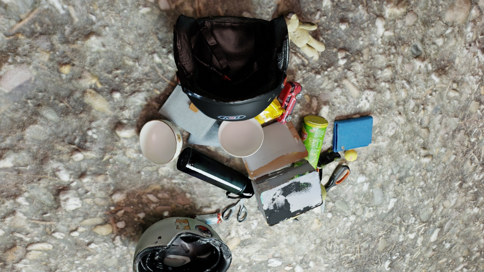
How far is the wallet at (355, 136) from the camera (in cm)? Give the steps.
Edges: (333, 134), (372, 134)
Actual size parallel to the image plane: about 12.2 cm
Size in pixels = 372 - 333 = 39 px
Focal length: about 350 px
Depth = focal length * actual size / size in pixels = 350 * 12.2 / 39 = 109.5 cm
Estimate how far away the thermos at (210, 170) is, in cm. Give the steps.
Edges: (180, 154), (253, 195)
Actual size parallel to the image plane: about 23.7 cm
Size in pixels = sqrt((253 - 180)^2 + (195 - 154)^2) = 84 px
Depth = focal length * actual size / size in pixels = 350 * 23.7 / 84 = 98.8 cm
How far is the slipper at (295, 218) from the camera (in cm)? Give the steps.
Edges: (287, 220), (323, 185)
Actual size parallel to the image plane: about 16.3 cm
Size in pixels = sqrt((323 - 287)^2 + (220 - 185)^2) = 50 px
Depth = focal length * actual size / size in pixels = 350 * 16.3 / 50 = 114.1 cm
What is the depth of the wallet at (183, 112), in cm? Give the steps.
Edges: (168, 97), (210, 128)
Actual size parallel to the image plane: about 13.0 cm
Size in pixels = sqrt((210 - 168)^2 + (128 - 97)^2) = 52 px
Depth = focal length * actual size / size in pixels = 350 * 13.0 / 52 = 87.5 cm
